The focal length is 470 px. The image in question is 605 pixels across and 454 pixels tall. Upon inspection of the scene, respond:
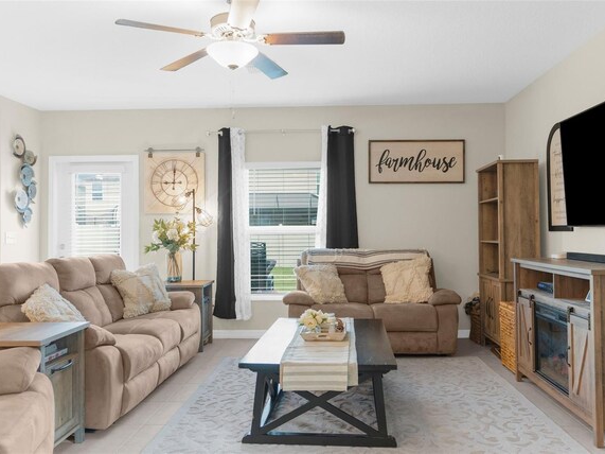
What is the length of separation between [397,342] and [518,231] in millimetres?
1546

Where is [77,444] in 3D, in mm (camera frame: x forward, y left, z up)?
(2746, 1283, -1245)

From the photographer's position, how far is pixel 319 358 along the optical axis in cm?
282

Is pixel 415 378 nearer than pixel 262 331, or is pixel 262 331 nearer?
pixel 415 378

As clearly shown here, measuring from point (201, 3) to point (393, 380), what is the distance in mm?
3115

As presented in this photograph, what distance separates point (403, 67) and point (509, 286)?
7.50 ft

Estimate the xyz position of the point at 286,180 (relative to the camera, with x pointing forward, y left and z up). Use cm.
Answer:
(565, 19, 55)

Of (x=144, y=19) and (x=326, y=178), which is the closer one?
(x=144, y=19)

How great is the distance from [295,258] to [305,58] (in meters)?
2.44

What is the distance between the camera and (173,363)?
3877 millimetres

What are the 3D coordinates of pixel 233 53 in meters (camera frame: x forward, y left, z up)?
(2.79, 0.40, 1.01)

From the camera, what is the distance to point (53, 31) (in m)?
3.54

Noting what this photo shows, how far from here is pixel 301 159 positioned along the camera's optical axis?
220 inches

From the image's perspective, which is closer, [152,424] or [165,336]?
[152,424]

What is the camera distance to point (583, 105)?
145 inches

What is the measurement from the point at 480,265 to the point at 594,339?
98.0 inches

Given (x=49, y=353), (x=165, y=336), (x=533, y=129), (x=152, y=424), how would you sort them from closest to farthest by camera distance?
(x=49, y=353) < (x=152, y=424) < (x=165, y=336) < (x=533, y=129)

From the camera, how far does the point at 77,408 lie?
109 inches

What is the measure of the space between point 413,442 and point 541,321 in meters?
1.47

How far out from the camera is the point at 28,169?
5469 mm

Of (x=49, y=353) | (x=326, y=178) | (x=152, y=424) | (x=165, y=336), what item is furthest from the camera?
(x=326, y=178)

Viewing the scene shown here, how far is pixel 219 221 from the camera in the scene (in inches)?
217

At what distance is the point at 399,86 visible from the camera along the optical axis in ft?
15.8
